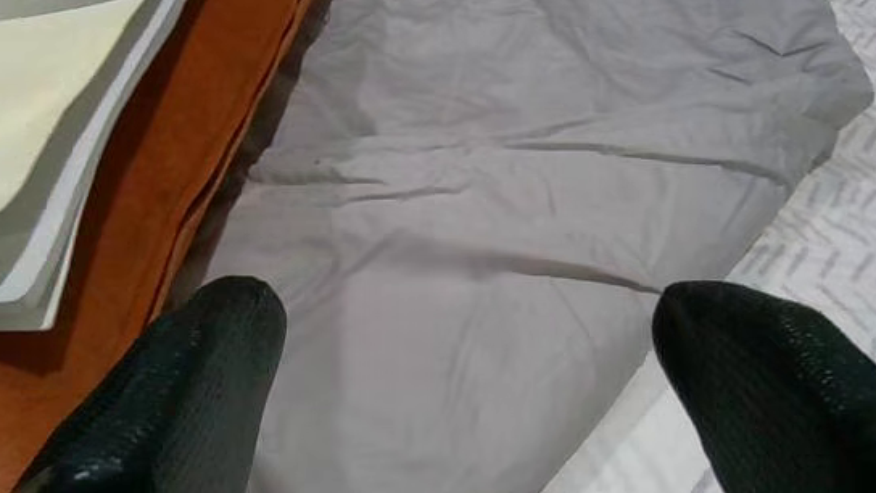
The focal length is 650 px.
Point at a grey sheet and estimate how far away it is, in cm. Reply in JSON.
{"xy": [528, 166], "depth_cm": 38.5}
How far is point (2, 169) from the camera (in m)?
0.196
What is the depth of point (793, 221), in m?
0.450
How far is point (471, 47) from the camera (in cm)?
51.1
